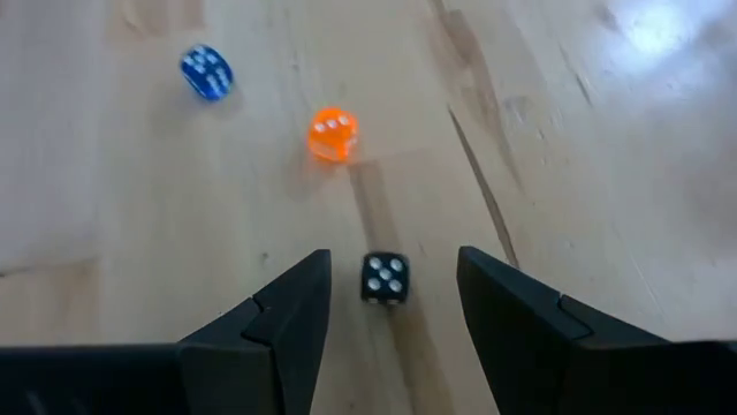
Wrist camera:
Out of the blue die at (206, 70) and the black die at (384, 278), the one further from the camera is the blue die.
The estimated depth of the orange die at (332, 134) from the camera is 13 centimetres.
